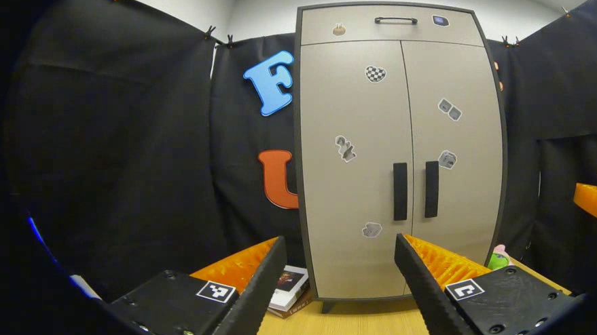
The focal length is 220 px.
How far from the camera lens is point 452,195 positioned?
422 mm

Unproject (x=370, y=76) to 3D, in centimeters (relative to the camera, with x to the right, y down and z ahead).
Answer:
(15.8, -23.5, 43.5)

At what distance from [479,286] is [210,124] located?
111.4 centimetres

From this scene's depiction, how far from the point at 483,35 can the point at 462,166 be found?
452mm

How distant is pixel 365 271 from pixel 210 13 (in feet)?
6.280

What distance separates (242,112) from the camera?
995 millimetres

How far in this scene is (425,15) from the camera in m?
0.369

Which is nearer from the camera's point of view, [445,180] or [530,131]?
[445,180]

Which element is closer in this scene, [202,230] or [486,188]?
[486,188]

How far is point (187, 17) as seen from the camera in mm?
969

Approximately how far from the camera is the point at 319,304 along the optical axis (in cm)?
67.2

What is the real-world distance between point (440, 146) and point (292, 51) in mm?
869

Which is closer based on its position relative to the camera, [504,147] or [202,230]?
[504,147]

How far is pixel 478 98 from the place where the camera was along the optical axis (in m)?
0.375

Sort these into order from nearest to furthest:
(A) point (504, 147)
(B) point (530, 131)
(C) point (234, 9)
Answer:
(A) point (504, 147) < (B) point (530, 131) < (C) point (234, 9)

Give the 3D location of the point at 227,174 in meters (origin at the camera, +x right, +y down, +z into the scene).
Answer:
(-0.349, 0.045, 1.022)

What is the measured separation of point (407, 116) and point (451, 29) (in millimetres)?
330

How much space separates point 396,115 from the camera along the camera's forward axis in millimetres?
431

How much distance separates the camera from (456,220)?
427 millimetres

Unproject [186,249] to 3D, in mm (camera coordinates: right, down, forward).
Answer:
(-519, 422, 821)

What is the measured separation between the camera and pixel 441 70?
0.389 m

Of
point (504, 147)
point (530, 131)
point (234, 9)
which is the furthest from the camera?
point (234, 9)

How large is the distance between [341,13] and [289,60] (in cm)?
54.1
